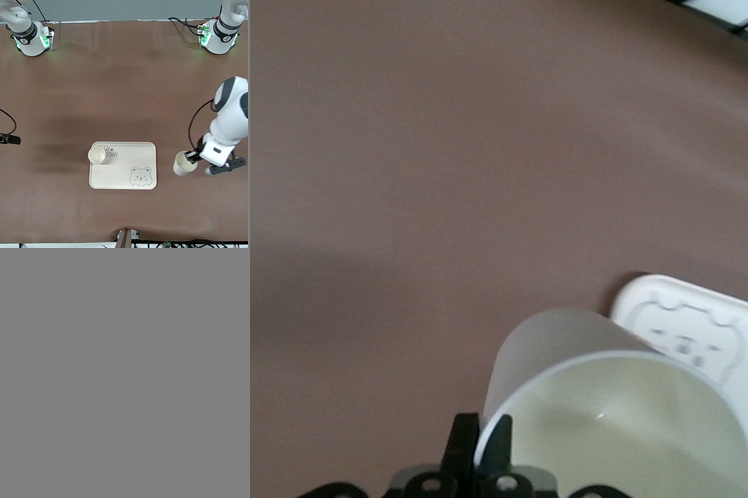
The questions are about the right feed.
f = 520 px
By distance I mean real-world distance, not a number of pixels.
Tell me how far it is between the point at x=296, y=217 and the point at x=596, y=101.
approx. 240 millimeters

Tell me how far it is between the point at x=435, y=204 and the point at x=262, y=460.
approx. 222 millimeters

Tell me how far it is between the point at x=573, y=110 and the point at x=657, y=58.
approx. 82 millimeters

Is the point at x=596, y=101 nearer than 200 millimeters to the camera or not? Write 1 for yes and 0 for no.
0

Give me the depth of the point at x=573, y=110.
approx. 404 millimeters

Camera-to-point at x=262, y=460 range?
approx. 370 millimeters

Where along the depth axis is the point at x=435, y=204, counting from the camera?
approx. 389 millimeters

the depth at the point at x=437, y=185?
approx. 389 millimeters

